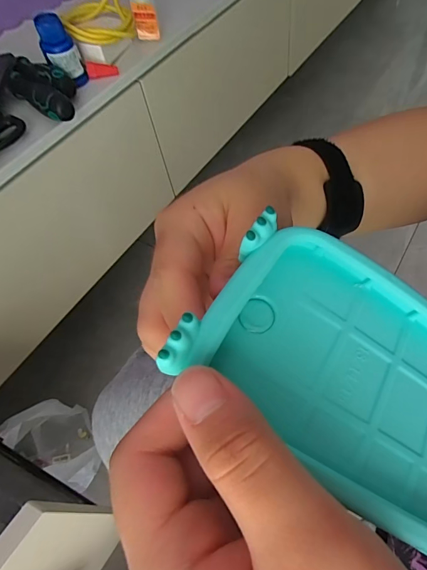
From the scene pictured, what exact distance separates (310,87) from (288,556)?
1.58m

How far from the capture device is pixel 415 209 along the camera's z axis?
11.21 inches

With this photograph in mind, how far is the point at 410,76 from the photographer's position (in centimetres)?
154.7

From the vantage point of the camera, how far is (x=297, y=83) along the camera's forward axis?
1.38 metres

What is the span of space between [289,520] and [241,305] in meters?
0.06

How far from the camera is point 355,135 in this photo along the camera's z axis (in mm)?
268

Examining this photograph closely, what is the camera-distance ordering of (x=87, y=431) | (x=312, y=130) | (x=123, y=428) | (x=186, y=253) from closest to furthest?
1. (x=186, y=253)
2. (x=123, y=428)
3. (x=87, y=431)
4. (x=312, y=130)

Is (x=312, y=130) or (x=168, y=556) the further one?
(x=312, y=130)

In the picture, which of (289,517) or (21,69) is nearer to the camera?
(289,517)

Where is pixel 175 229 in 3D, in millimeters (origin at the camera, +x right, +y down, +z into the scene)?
(-13, -21, 159)

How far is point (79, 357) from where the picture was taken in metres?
0.89

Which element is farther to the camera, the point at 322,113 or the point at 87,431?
the point at 322,113

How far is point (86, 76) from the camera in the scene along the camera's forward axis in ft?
1.90

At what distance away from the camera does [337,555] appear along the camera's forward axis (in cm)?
6.2

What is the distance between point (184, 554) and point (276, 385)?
0.174 feet

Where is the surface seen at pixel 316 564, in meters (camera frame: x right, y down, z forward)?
(0.021, 0.056, 0.061)

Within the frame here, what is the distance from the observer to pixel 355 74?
4.790ft

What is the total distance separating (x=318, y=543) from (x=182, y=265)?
105mm

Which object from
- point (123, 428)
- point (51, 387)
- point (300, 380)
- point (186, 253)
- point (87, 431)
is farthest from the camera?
point (51, 387)

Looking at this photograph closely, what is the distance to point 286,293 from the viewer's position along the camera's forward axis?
0.409ft

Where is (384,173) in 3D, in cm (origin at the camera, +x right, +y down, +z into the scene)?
(13.4, -8.3, 26.8)

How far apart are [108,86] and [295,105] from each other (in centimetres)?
99.1

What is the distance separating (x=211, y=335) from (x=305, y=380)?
3.5cm
